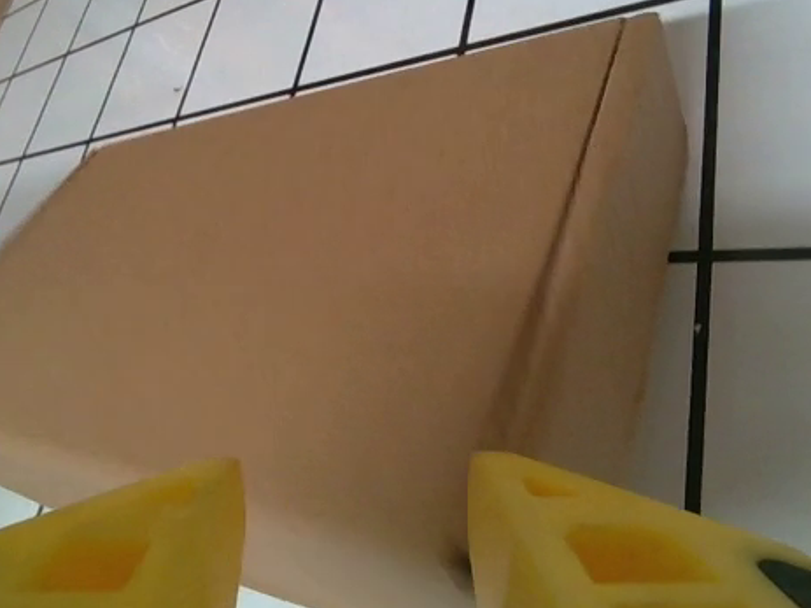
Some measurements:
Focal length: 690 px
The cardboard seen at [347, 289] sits 7.4 centimeters from the gripper's fingertips.
